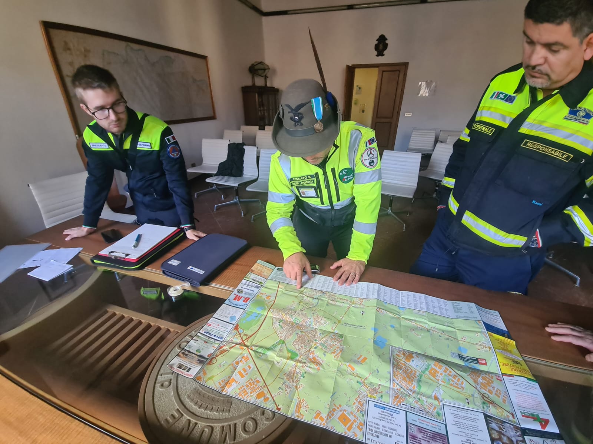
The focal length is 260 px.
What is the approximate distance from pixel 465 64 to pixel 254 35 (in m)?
4.53

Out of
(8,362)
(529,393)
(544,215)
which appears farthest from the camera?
(544,215)

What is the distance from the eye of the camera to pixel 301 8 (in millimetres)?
5797

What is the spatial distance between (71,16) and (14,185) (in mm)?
1814

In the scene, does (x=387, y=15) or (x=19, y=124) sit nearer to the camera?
(x=19, y=124)

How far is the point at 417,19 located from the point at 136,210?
637 cm

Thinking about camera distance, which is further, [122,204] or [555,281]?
[122,204]

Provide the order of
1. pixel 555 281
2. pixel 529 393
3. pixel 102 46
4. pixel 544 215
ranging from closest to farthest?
pixel 529 393 → pixel 544 215 → pixel 555 281 → pixel 102 46

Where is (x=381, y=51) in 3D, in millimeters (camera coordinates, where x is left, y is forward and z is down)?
(-1810, 5508, -3623)

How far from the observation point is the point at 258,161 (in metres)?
4.10

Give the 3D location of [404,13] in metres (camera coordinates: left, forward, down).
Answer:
(-2.19, 5.22, -4.21)

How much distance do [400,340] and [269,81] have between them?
718cm

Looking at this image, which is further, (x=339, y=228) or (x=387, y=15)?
(x=387, y=15)

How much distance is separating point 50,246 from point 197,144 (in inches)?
151

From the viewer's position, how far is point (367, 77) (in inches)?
293

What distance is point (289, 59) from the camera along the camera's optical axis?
6.36m

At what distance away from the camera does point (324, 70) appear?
20.2 feet

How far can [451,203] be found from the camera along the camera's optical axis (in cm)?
115

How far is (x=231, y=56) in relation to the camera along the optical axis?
5230 millimetres

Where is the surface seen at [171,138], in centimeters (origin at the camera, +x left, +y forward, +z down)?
(68, 141, -45)

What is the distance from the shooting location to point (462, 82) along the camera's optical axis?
17.4ft

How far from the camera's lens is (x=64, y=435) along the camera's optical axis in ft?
1.74

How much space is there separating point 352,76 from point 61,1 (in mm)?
5284
